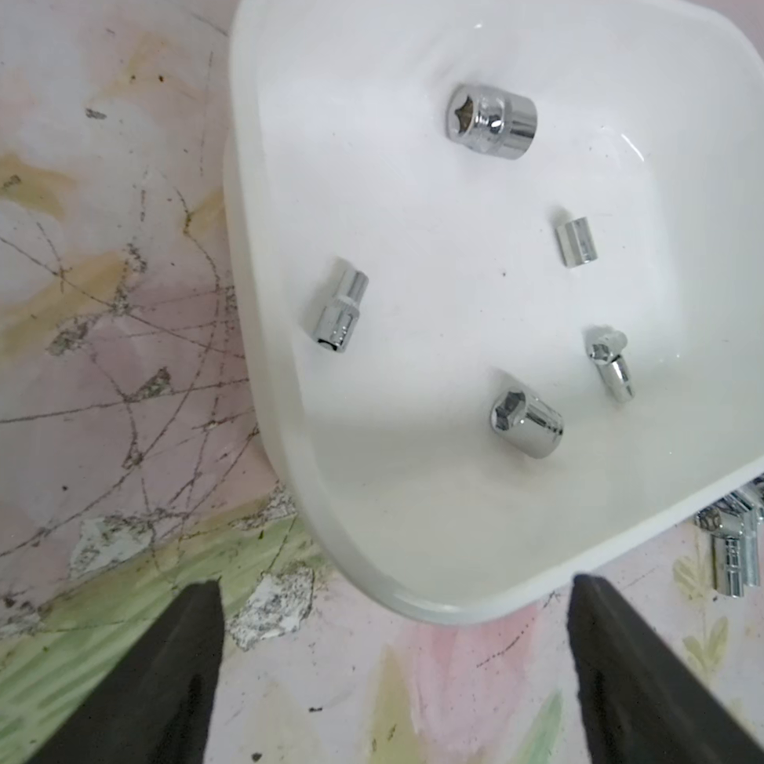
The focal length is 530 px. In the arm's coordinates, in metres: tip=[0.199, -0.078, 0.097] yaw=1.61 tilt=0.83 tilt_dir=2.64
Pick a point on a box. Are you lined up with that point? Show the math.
Box: pixel (671, 276)
Spot straight below the gripper: (362, 592)
Gap right in the image ≈ 0.201 m
Gap up in the image ≈ 0.105 m
Image right, in the arm's axes = (cos(yaw), sin(yaw)) = (cos(1.61), sin(1.61)) = (-0.039, 0.999)
Image up, in the arm's axes = (-sin(yaw), cos(yaw)) = (-0.999, -0.039)
Move = gap right * image right + gap up * image up = 0.201 * (-0.039, 0.999) + 0.105 * (-0.999, -0.039) = (-0.113, 0.197) m
New position = tip + move = (0.199, -0.078) + (-0.113, 0.197) = (0.086, 0.119) m
Distance to move = sqrt((-0.113)^2 + 0.197^2) = 0.227 m
Lined up (within 0.02 m)? 0.227 >= 0.02, so no
